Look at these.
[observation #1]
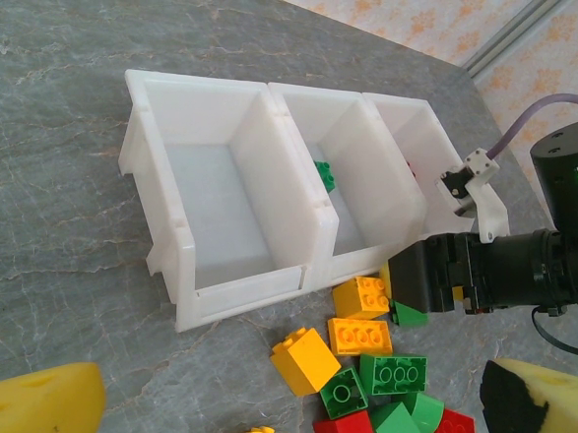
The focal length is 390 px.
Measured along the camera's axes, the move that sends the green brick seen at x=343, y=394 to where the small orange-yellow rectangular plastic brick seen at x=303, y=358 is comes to 3.3 centimeters left, 3.6 centimeters up and 2.2 centimeters back.
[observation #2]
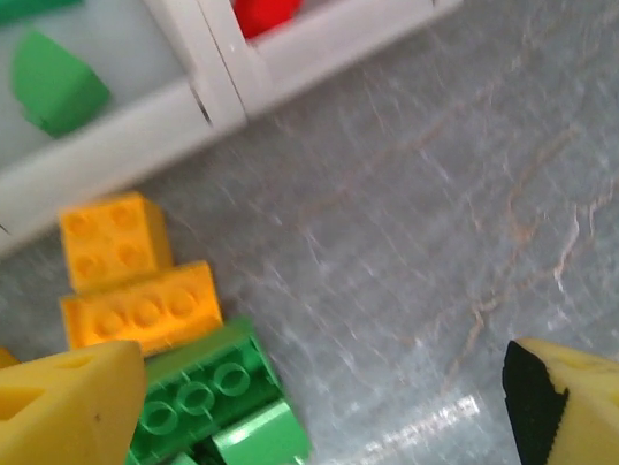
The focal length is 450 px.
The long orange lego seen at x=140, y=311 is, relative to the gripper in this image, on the left.
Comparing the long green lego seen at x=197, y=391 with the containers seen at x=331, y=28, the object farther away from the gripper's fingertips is the containers.
